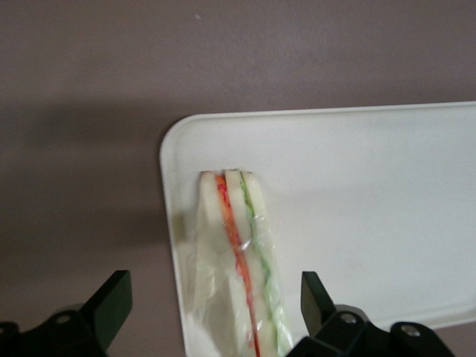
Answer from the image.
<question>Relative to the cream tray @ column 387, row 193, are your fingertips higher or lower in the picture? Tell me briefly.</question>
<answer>In the picture, the fingertips appear lower than the cream tray @ column 387, row 193.</answer>
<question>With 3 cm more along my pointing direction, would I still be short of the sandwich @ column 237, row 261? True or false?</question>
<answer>true</answer>
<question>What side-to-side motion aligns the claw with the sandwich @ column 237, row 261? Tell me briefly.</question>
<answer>About 1.1 cm right, I think.</answer>
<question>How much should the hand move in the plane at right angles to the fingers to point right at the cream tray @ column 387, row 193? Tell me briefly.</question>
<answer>Roughly 16.1 cm right and 2.0 cm up.</answer>
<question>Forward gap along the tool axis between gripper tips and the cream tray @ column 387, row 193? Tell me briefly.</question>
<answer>Still 13.0 cm.</answer>
